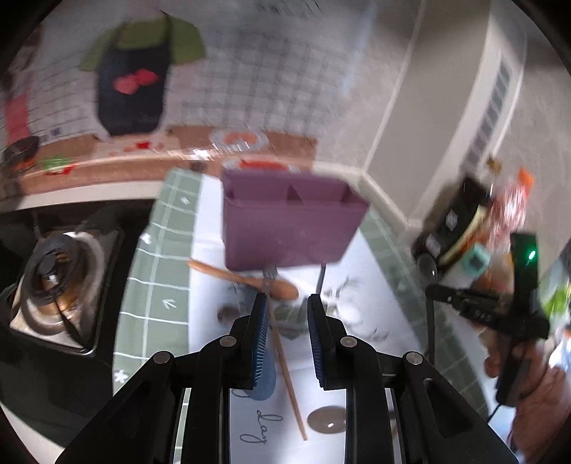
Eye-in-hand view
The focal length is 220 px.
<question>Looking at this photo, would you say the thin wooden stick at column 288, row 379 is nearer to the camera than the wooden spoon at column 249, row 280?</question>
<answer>yes</answer>
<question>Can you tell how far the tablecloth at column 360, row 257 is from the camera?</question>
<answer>approximately 36.6 cm</answer>
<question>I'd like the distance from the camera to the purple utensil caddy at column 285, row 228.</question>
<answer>approximately 25.2 cm</answer>
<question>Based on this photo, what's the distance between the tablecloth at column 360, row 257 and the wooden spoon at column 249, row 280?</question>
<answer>approximately 19.8 cm</answer>
